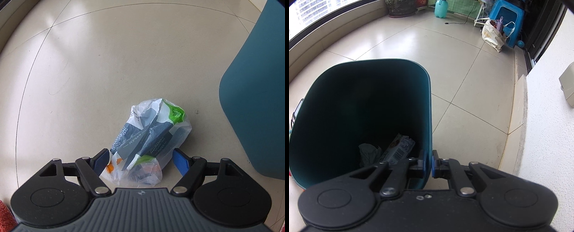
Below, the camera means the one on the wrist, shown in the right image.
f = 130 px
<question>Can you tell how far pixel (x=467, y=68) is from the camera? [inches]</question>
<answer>Approximately 25.8 in</answer>
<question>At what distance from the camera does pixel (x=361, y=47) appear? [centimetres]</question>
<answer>Approximately 68.8 cm</answer>
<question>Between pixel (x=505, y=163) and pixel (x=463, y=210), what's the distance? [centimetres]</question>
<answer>Approximately 44.1 cm</answer>
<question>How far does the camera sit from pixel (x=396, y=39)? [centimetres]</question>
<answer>Approximately 74.0 cm</answer>
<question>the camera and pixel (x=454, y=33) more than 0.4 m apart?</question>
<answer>Yep</answer>
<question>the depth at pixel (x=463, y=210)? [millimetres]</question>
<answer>Approximately 44 mm</answer>
